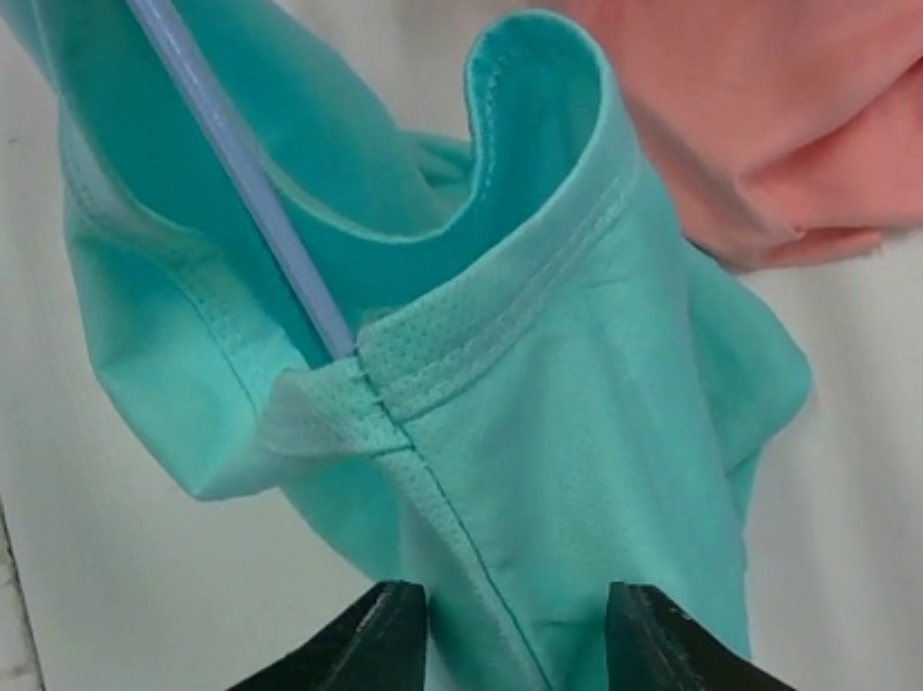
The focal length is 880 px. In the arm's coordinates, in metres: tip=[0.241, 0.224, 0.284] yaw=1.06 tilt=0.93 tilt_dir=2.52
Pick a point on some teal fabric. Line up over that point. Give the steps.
Teal fabric: pixel (549, 415)
Where the gripper would land: (514, 600)
Gap right in the image: about 0.005 m
Gap up in the image: about 0.030 m
Image right, in the arm's axes = (cos(yaw), sin(yaw)) = (cos(1.06), sin(1.06)) = (0.489, 0.872)
Image up, in the arm's axes = (-sin(yaw), cos(yaw)) = (-0.872, 0.489)
Move = gap right * image right + gap up * image up = 0.005 * (0.489, 0.872) + 0.030 * (-0.872, 0.489) = (-0.024, 0.019) m
Goal = tip + move = (0.241, 0.224) + (-0.024, 0.019) = (0.217, 0.243) m
Distance to move = sqrt((-0.024)^2 + 0.019^2) = 0.031 m
Lined up before the move (within 0.02 m)? 0.031 >= 0.02, so no
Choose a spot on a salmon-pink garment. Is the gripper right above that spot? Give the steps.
Salmon-pink garment: pixel (821, 92)
Where the gripper would land: (514, 600)
Gap right in the image: about 0.188 m
Gap up in the image: about 0.229 m
Image right, in the arm's axes = (cos(yaw), sin(yaw)) = (cos(1.06), sin(1.06)) = (0.489, 0.872)
Image up, in the arm's axes = (-sin(yaw), cos(yaw)) = (-0.872, 0.489)
Move = gap right * image right + gap up * image up = 0.188 * (0.489, 0.872) + 0.229 * (-0.872, 0.489) = (-0.108, 0.276) m
Goal = tip + move = (0.241, 0.224) + (-0.108, 0.276) = (0.133, 0.500) m
Distance to move = sqrt((-0.108)^2 + 0.276^2) = 0.296 m
Lined up (within 0.02 m)? 0.296 >= 0.02, so no
